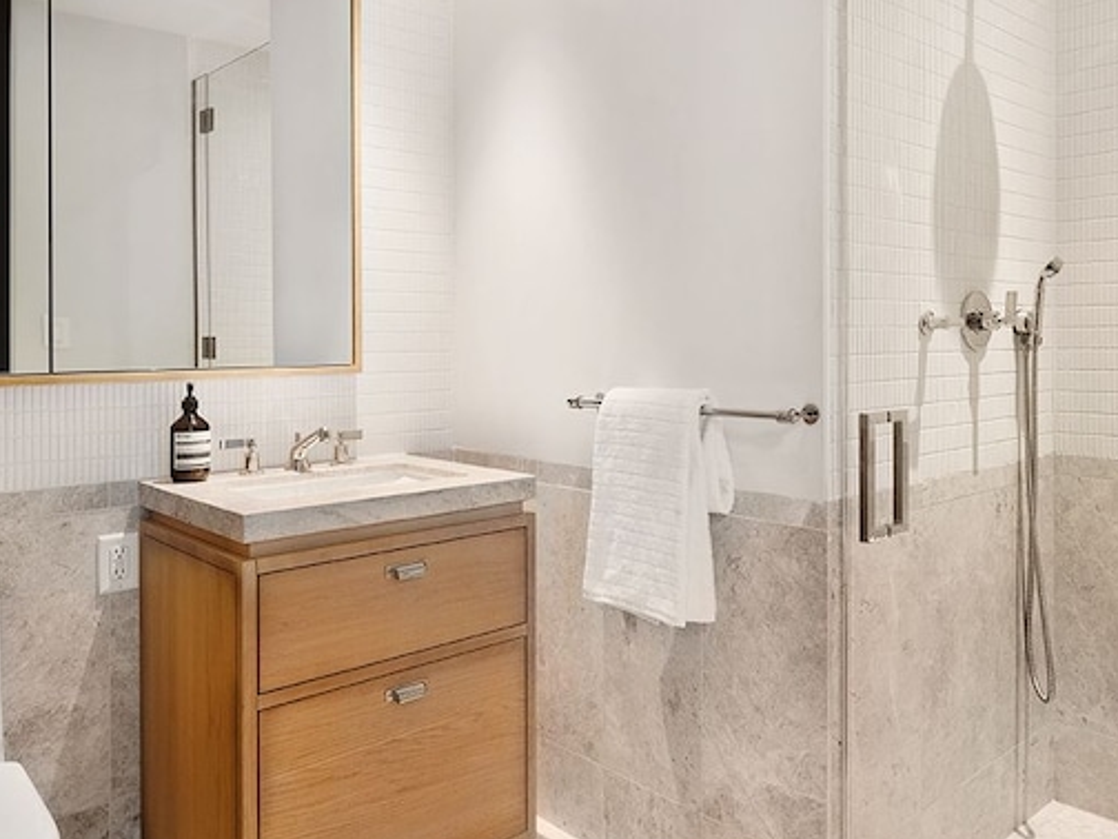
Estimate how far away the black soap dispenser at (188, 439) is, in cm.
222.1
